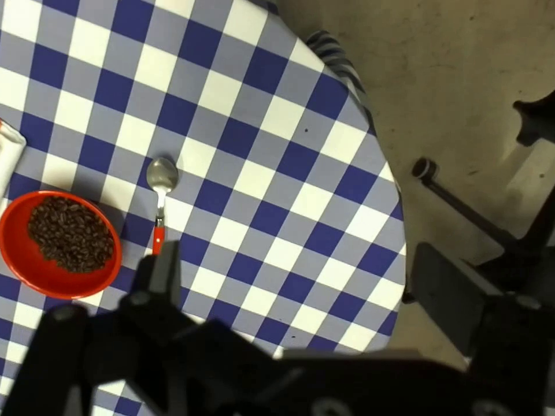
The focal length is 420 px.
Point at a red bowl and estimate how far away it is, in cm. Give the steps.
Location: (64, 285)
Edge pixels: (36, 290), (82, 198)
Size in pixels = sqrt((82 - 36)^2 + (290 - 198)^2) = 103 px
Physical size ≈ 14.3 cm
Distance = focal length * physical size / size in pixels = 420 * 14.3 / 103 = 58.3 cm
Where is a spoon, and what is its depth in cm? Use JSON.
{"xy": [161, 175], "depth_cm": 52.2}
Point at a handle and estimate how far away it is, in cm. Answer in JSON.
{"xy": [159, 231], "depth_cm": 57.5}
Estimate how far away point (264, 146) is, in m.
0.527
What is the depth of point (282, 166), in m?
0.536
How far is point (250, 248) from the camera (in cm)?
59.1
